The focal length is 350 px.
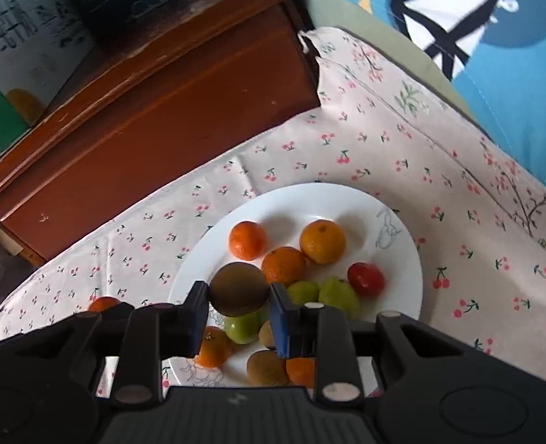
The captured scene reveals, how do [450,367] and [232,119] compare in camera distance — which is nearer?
[450,367]

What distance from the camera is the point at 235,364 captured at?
0.796 ft

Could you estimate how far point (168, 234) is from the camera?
0.365m

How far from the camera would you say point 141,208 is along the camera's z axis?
0.408m

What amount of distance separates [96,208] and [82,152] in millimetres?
81

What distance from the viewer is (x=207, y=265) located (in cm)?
30.7

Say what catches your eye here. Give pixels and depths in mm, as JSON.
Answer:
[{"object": "cherry-print cloth", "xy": [478, 230], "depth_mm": 224}, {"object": "brown kiwi", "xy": [238, 288], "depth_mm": 138}]

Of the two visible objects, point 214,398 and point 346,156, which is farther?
point 346,156

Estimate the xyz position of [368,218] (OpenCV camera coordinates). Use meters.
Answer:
(0.074, -0.002, 0.267)

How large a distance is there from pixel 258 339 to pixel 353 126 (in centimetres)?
22.8

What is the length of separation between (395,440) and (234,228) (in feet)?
0.825

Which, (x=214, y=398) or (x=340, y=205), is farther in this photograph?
(x=340, y=205)

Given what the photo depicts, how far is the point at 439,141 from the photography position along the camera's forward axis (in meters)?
0.224

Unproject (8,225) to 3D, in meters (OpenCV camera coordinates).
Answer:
(-0.340, 0.008, 0.363)

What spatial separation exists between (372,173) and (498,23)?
0.201 m

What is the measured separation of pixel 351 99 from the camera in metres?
0.332

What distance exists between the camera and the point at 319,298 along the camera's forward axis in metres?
0.232

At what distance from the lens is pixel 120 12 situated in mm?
451
